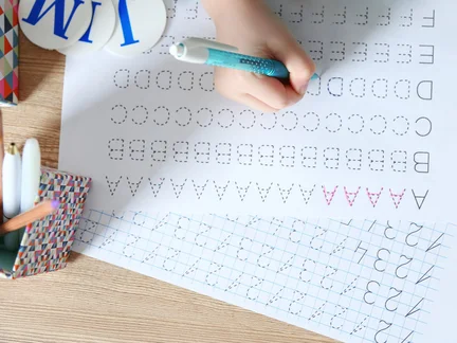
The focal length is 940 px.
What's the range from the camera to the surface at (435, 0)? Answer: Around 99.4 cm
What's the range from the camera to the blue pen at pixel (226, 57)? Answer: Around 82.8 cm
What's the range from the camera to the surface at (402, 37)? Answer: Around 99.3 cm
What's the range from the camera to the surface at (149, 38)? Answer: Around 99.1 cm
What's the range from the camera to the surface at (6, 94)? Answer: Around 97.2 cm
